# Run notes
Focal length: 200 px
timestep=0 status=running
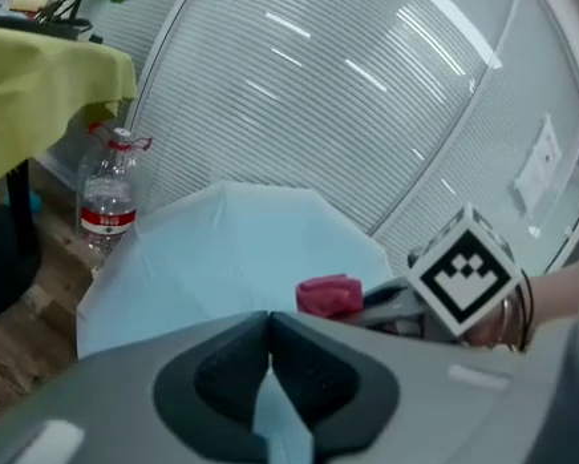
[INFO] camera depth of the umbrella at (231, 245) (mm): 399
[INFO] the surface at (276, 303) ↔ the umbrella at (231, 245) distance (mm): 147
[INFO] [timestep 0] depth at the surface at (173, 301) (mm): 325
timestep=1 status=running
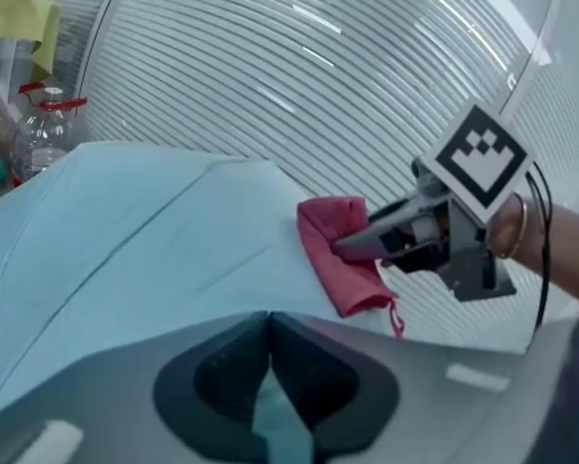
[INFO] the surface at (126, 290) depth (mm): 117
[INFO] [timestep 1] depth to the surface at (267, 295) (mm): 163
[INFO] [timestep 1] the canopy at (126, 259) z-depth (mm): 127
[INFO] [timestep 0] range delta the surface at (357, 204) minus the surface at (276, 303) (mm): 446
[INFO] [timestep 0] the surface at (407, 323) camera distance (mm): 177
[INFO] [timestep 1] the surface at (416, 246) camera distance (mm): 166
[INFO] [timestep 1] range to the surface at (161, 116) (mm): 422
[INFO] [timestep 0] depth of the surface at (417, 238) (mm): 892
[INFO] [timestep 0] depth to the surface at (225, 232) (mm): 413
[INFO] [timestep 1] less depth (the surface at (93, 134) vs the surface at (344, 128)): surface at (344, 128)
